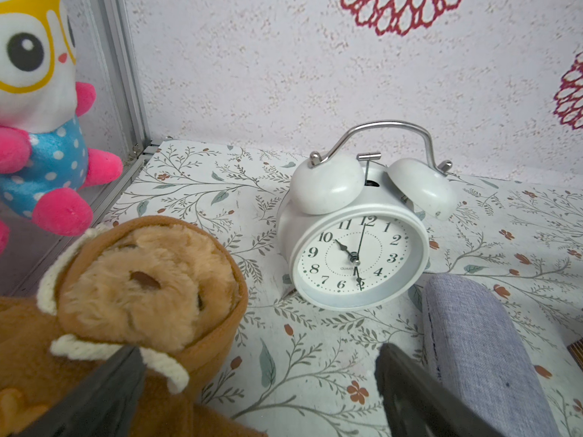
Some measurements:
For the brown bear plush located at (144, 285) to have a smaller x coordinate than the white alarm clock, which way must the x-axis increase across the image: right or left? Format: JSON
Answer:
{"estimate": "right"}
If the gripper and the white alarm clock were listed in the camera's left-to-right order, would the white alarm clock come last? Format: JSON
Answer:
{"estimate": "yes"}
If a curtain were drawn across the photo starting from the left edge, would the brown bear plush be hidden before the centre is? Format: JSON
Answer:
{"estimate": "yes"}
